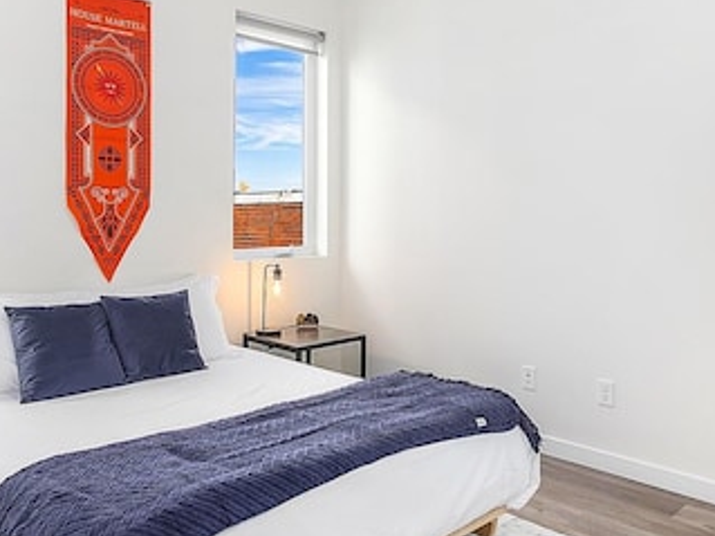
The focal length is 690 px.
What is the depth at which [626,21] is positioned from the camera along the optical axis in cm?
320

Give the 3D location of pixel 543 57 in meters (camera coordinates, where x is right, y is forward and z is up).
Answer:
(0.95, 3.52, 1.09)

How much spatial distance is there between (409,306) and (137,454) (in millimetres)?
2487

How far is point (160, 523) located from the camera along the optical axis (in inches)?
61.4

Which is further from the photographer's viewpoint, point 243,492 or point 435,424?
point 435,424

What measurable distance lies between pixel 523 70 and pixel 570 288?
45.6 inches

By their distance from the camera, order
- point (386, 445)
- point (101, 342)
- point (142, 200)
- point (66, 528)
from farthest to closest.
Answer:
point (142, 200)
point (101, 342)
point (386, 445)
point (66, 528)

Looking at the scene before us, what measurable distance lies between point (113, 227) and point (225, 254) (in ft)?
2.35

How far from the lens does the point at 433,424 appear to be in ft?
7.33

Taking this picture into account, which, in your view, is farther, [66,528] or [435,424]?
[435,424]

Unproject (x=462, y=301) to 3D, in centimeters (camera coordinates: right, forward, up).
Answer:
(60, 398, -19)

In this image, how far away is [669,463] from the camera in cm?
321

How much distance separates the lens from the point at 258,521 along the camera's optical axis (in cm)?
173

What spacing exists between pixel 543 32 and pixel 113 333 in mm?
2560

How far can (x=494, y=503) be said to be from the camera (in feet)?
7.94

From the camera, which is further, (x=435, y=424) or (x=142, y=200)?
(x=142, y=200)

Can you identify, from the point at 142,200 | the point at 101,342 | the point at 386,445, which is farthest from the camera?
the point at 142,200

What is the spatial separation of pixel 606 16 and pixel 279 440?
2.53 metres

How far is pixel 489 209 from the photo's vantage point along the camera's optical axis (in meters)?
3.80

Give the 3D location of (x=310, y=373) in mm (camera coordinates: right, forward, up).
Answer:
(-209, 3042, -457)

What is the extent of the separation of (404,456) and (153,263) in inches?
82.8

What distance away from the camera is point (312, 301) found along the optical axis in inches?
178

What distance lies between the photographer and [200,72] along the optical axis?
3823 mm
